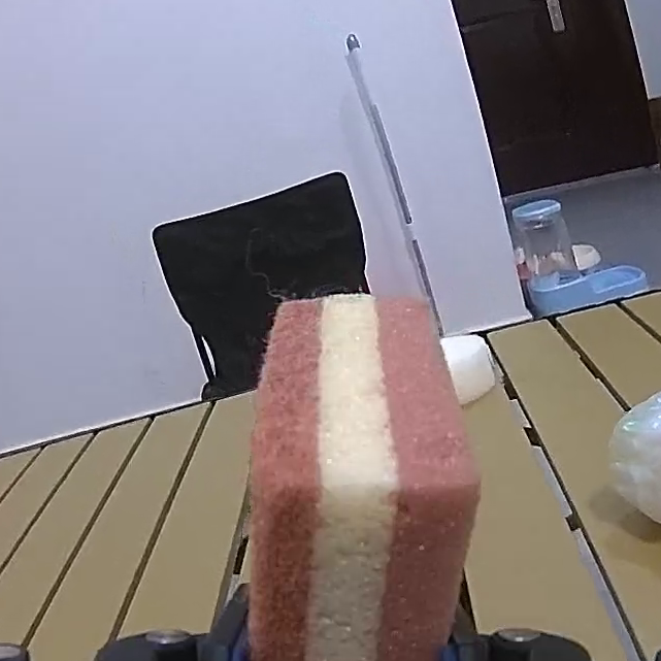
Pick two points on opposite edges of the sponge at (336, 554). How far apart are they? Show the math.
Actual size: about 2.9 cm
Opposite edges: (249, 551), (464, 559)
Apparent size = sqrt((464 - 249)^2 + (559 - 551)^2) = 215 px
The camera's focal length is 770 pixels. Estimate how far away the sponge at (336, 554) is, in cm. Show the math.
Distance from the camera = focal length * actual size / apparent size = 770 * 2.9 / 215 = 10.4 cm
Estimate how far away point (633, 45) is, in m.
3.592
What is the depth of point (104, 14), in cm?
160.4
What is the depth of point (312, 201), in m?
1.311
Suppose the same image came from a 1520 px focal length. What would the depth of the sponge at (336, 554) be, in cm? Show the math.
Distance from the camera = focal length * actual size / apparent size = 1520 * 2.9 / 215 = 20.5 cm
